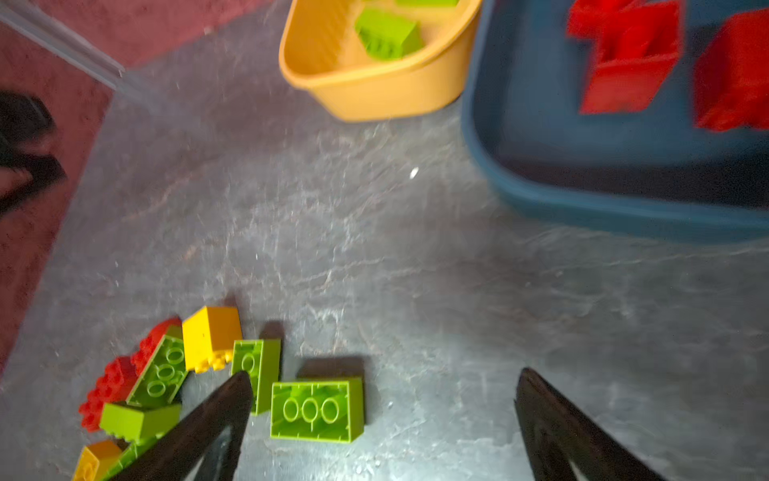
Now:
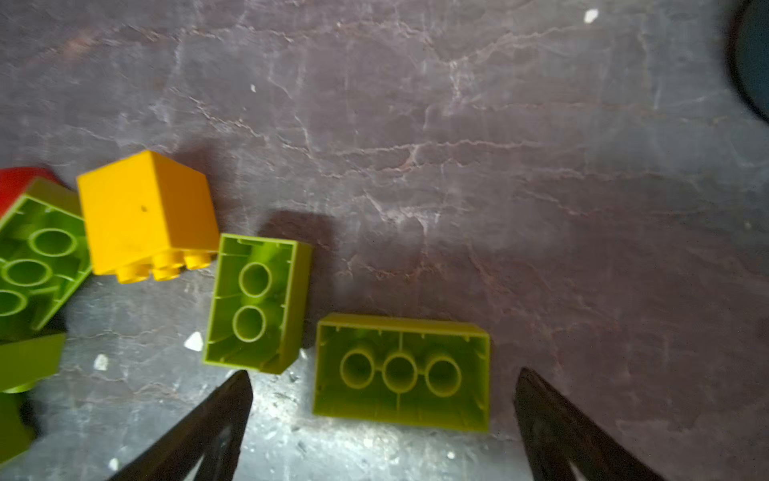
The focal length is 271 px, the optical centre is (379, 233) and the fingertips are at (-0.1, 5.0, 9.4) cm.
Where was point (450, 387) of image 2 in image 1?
[333, 417]
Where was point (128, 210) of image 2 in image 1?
[198, 336]
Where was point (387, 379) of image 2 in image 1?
[304, 415]
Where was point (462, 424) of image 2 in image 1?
[338, 438]
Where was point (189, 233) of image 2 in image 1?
[224, 342]
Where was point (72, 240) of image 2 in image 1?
[182, 354]
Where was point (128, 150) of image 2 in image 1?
[207, 301]
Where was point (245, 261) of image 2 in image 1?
[243, 355]
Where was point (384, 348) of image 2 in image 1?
[303, 396]
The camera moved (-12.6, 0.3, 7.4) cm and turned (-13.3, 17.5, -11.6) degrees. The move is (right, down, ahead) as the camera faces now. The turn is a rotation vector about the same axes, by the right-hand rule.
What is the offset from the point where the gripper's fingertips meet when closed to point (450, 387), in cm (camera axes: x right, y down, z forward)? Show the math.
Same point in image 1: (333, 417)
Lens distortion: small
Corrected for the turn = (333, 417) rotated by (13.3, -17.5, 11.6) degrees = (220, 331)
Shift in x = 220 - 450 = -230 px
Pixels from centre = 220 - 379 = -159 px
Depth = (focal length * move right - pixels from centre * move ahead) / shift = (271 * (-12.6) - (-159) * 7.4) / (-230) = (-3414.6 - (-1176.6)) / (-230) = -2238 / (-230) = 9.7 cm
Right of the camera ≈ 2.5 cm
Down from the camera ≈ 5.2 cm
Offset = (right, down, depth) - fingertips = (2.5, 5.2, 9.7) - (-0.1, 5.0, 9.4) = (2.6, 0.2, 0.3) cm
Between the fingers? maybe
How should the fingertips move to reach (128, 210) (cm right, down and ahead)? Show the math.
Same point in image 1: (198, 336)
Lens distortion: small
Corrected for the turn = (198, 336) rotated by (13.3, -17.5, 11.6) degrees = (41, 233)
Shift in x = 41 - 128 = -87 px
Pixels from centre = 41 - 379 = -338 px
Depth = (focal length * move right - pixels from centre * move ahead) / shift = (271 * (-12.6) - (-338) * 7.4) / (-87) = (-3414.6 - (-2501.2)) / (-87) = -913.4 / (-87) = 10.5 cm
Right of the camera = (x - centre x) * depth / focal length = (128 - 379) * 10.5 / 271 = -9.7 cm
Down from the camera = (y - centre y) * depth / focal length = (210 - 233) * 10.5 / 271 = -0.9 cm
Offset = (right, down, depth) - fingertips = (-9.7, -0.9, 10.5) - (-0.1, 5.0, 9.4) = (-9.6, -5.9, 1.1) cm
Between the fingers? no
